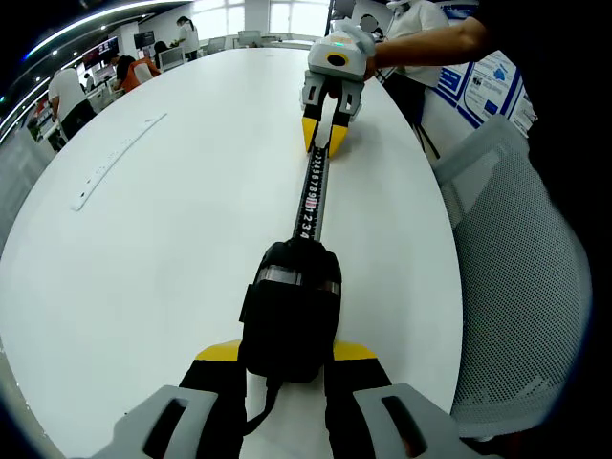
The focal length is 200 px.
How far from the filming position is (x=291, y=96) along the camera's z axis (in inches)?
15.25

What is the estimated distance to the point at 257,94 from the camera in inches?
15.23

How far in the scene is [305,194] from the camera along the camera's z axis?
0.222 m

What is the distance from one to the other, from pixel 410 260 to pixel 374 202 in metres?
0.084

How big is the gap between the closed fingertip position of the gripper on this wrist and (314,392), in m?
0.070

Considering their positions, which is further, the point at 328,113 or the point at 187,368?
the point at 328,113

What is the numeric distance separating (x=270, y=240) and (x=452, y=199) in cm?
36.7

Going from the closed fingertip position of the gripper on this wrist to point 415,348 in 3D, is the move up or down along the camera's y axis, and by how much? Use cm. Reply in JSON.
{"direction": "down", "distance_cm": 4.6}

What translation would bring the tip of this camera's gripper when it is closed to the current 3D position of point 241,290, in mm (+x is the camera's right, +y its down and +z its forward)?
(-51, -16, 56)

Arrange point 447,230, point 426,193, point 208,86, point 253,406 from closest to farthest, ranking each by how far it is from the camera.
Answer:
point 253,406 < point 447,230 < point 426,193 < point 208,86

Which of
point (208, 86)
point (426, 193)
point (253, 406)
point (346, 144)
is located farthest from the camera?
point (208, 86)

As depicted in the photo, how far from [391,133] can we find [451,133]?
1.781 metres

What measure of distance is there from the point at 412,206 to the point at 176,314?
1.002 ft

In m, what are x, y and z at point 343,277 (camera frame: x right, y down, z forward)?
(0.046, 0.034, 0.185)

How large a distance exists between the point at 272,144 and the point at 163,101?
453 mm

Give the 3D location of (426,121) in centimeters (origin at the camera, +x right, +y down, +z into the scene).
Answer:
(152.8, -140.2, 168.1)

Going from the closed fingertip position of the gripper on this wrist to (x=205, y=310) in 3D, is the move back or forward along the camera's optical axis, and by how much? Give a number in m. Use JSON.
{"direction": "forward", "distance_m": 0.044}

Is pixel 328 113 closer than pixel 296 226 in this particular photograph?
No

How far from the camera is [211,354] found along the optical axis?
0.285 feet

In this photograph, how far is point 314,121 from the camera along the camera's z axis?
0.782 ft

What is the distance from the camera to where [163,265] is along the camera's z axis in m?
0.174

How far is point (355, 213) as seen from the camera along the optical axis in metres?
0.223

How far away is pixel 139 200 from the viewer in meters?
0.211

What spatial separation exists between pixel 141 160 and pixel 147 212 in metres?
0.140

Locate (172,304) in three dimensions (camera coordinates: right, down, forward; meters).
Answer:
(-0.114, 0.058, 0.158)

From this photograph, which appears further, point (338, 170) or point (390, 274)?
point (338, 170)

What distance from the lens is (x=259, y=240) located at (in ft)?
0.645
